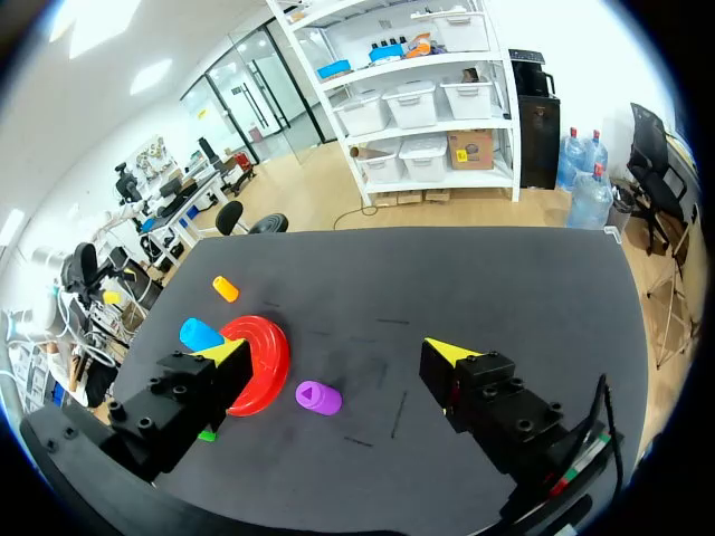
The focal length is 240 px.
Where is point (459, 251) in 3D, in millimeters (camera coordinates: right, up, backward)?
(174, 14, -326)

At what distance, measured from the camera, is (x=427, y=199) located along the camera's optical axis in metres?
1.496

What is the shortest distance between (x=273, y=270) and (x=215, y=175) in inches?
67.71

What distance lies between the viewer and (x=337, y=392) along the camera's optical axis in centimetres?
25.4

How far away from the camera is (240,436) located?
247 millimetres

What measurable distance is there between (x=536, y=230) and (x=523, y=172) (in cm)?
136.4

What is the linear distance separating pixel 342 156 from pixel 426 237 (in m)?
2.649

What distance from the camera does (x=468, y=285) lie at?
0.285 m

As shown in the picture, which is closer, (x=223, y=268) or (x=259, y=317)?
(x=259, y=317)

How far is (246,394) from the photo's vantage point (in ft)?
0.881

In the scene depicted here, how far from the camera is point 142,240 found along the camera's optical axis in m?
2.586

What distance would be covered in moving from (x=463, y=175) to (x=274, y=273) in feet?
4.583

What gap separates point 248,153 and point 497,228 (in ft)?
15.237

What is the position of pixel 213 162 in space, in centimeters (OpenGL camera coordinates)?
(-214.9, 162.8, -323.7)

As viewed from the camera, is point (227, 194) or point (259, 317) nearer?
point (259, 317)

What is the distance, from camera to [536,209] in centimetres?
113.2

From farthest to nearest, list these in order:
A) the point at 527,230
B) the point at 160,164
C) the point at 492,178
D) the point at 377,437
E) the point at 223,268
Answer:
the point at 160,164 > the point at 492,178 > the point at 223,268 > the point at 527,230 > the point at 377,437

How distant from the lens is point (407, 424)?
20.0cm

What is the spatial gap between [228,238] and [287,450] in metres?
0.624

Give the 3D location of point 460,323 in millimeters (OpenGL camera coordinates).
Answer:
(142, -76, -257)

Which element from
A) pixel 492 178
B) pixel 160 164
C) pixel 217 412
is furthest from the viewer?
pixel 160 164

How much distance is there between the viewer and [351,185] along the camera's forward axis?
2127mm

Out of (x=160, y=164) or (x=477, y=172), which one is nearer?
(x=477, y=172)
